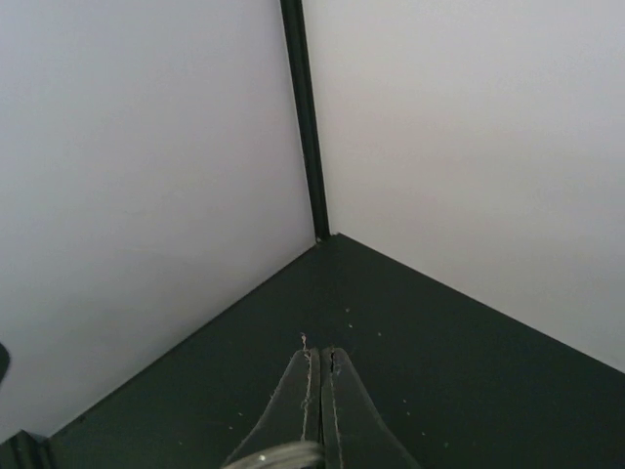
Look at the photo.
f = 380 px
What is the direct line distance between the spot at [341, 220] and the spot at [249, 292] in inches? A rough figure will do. 11 inches
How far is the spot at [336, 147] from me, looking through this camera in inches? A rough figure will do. 32 inches
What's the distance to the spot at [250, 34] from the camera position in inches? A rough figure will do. 26 inches
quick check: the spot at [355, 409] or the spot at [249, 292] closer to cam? the spot at [355, 409]
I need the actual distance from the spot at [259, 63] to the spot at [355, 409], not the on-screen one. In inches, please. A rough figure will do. 29 inches
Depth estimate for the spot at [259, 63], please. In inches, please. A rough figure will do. 28 inches
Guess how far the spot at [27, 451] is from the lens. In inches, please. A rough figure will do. 25 inches
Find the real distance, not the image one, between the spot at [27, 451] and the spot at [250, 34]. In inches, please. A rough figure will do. 31 inches
